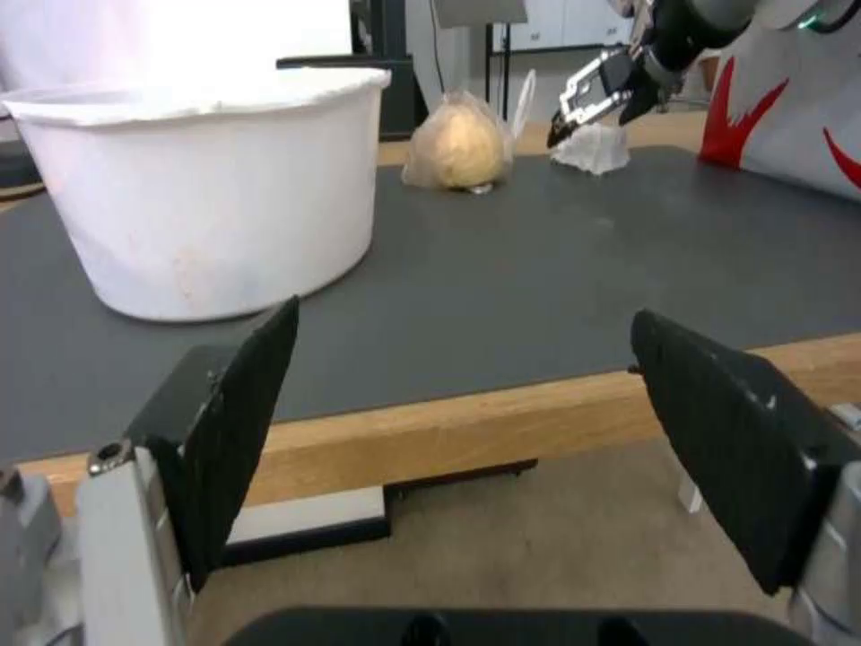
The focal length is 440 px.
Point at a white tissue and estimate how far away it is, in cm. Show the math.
Location: (596, 149)
Opposite edges: (553, 149), (627, 149)
Size in pixels = 627 − 553 = 74 px
Real size ≈ 8.2 cm
Distance = focal length × real size ÷ size in pixels = 440 × 8.2 ÷ 74 = 48.8 cm
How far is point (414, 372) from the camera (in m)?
0.22
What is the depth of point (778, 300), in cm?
26.2
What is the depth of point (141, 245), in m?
0.24
